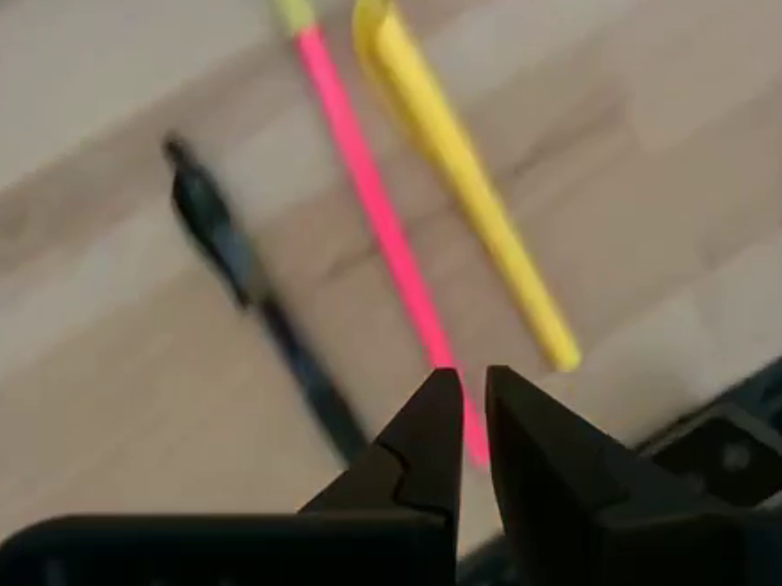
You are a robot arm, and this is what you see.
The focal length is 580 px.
> How far is the black pen from the fingertips, broken down into sideways, up-down and forward-back? [cm] Use a full sentence.
To land the fingertips on the black pen, translate the gripper 7.2 centimeters to the left, 0.9 centimeters up and 7.8 centimeters forward.
